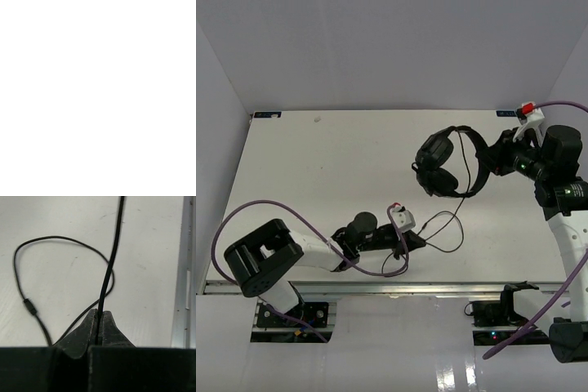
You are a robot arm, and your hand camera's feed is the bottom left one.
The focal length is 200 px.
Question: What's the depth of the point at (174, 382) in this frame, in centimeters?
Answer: 3.0

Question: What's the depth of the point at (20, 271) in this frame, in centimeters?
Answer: 26.3

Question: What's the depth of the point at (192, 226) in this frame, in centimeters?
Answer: 38.3

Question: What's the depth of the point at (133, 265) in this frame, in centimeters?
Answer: 29.5

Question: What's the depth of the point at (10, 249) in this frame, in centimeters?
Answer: 27.7

